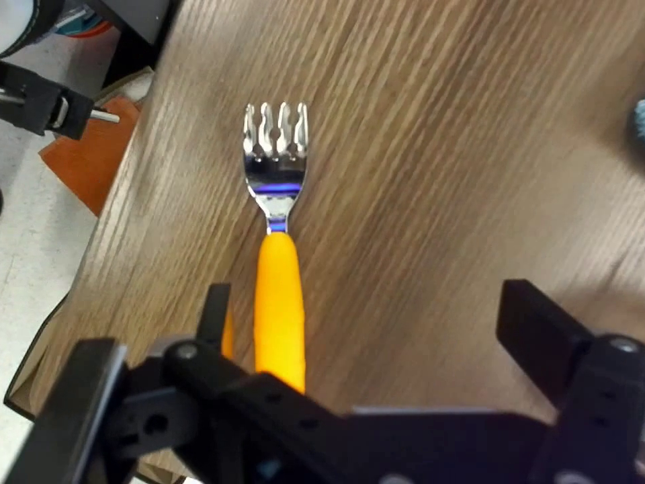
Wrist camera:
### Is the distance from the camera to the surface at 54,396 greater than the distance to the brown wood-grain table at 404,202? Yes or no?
No

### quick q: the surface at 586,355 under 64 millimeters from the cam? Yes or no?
No

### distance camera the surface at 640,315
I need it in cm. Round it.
Roughly 25 centimeters.

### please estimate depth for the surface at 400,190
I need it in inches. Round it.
Roughly 9 inches.

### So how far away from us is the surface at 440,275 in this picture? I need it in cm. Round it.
About 23 centimeters from the camera.

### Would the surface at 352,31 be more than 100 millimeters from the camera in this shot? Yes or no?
Yes

